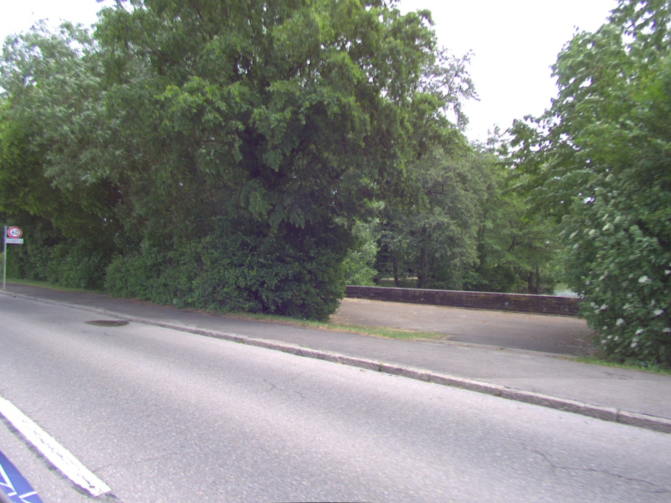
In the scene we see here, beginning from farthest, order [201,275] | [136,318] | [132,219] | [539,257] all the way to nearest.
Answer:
[539,257] > [132,219] > [201,275] > [136,318]

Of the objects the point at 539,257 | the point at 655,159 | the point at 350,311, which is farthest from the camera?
the point at 539,257

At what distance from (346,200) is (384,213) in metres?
1.14

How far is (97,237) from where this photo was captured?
2447 centimetres

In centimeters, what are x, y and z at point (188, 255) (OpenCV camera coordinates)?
(-493, 13, 1388)

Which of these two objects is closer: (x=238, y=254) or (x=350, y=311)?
(x=238, y=254)

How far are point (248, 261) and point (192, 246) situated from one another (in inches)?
119

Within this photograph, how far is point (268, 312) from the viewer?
13.2 m

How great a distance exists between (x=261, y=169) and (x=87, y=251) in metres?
16.1

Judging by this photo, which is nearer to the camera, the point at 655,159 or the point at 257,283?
the point at 655,159

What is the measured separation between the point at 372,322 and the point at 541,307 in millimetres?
6586

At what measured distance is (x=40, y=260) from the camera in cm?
2615

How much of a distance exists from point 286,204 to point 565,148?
6644 millimetres

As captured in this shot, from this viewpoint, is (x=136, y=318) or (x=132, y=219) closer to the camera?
(x=136, y=318)

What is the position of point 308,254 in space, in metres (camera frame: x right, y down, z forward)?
(-0.84, 0.09, 13.05)

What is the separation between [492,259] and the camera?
40.1 metres

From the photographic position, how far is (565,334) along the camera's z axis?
475 inches

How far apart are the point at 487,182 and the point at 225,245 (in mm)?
26842

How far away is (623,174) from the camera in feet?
27.2

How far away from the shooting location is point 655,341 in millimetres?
6738

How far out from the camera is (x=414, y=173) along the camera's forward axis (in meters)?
11.1

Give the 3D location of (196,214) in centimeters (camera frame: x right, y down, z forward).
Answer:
(-427, -111, 1276)

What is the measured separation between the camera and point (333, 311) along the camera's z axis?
13650mm
